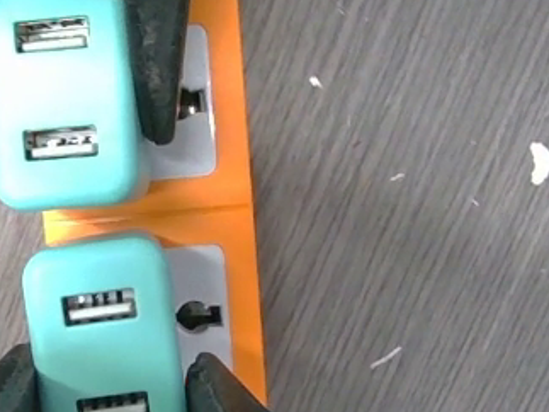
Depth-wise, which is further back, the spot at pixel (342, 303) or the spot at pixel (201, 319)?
spot at pixel (342, 303)

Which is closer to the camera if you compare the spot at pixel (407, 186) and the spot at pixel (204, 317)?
spot at pixel (204, 317)

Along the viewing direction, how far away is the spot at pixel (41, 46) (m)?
0.121

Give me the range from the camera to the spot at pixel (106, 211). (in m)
0.161

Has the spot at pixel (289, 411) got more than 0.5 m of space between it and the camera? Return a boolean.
False

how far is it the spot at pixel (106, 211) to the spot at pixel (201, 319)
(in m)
0.033

